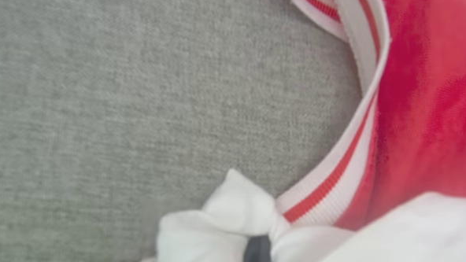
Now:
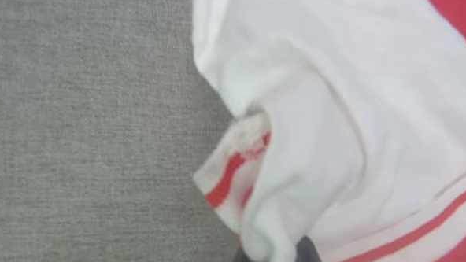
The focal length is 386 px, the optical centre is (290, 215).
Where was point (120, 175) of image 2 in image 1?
[12, 199]
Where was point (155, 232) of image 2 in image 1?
out of view
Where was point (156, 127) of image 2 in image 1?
[81, 131]
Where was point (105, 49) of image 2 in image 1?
[21, 11]
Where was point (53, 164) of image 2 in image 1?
out of view
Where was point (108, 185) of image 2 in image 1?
out of view
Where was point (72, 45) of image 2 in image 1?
out of view
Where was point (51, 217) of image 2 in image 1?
out of view
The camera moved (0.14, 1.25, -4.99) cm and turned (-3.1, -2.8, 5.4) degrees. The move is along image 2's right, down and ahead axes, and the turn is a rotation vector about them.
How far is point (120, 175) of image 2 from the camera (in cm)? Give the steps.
Same point in image 1: (12, 199)
Lens distortion: small
Without the rotation = (12, 199) rotated by (3.1, 2.8, -5.4) degrees = (38, 204)
Parallax in x = 38 − 120 = -82 px
Pixels from centre = 38 − 290 = -252 px
Depth = (focal length × move right − pixels from centre × move ahead) / parallax = (386 × 0.14 − (-252) × (-4.99)) / (-82) = (54.04 − 1257.48) / (-82) = -1203.44 / (-82) = 14.7 cm
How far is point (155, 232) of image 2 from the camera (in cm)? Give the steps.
Same point in image 1: out of view, so can't triangulate
Depth by eye ≈ 14.2 cm
